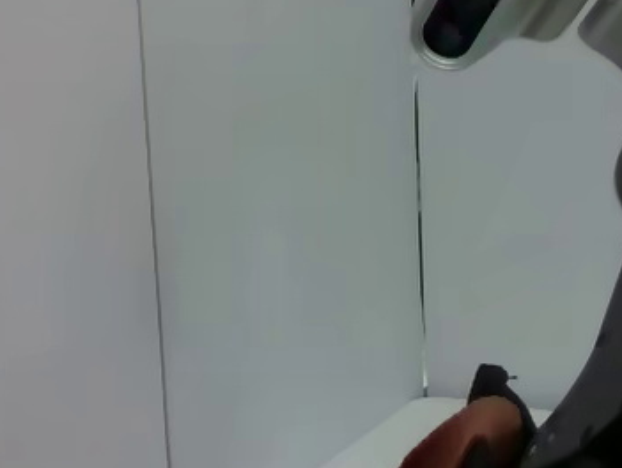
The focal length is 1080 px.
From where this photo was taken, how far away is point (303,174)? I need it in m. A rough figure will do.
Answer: Maybe 0.79 metres.
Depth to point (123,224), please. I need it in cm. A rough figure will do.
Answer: 60 centimetres.
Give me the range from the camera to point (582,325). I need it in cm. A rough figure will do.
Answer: It's about 94 centimetres away.
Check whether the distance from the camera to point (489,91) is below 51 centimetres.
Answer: No
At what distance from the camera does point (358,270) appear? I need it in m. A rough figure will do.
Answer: Point (358,270) sits about 0.87 metres away.
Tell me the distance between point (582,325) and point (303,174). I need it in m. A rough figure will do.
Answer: 0.30 metres
